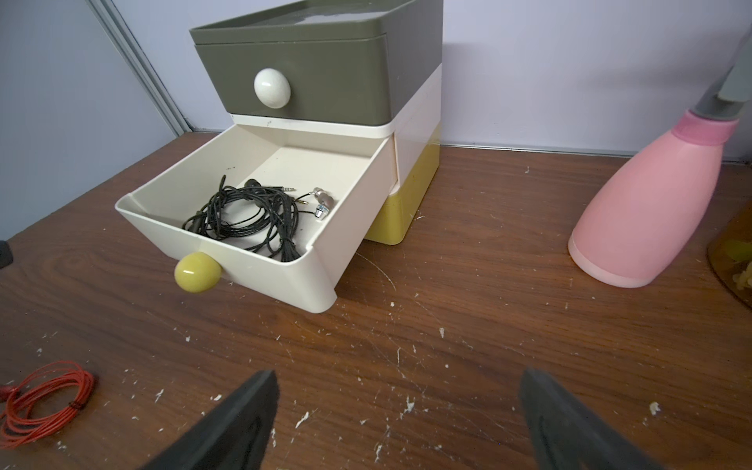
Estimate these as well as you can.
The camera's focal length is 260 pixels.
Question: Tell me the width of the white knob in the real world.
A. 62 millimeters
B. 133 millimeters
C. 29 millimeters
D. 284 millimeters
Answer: C

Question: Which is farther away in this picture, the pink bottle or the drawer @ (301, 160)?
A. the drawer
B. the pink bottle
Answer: A

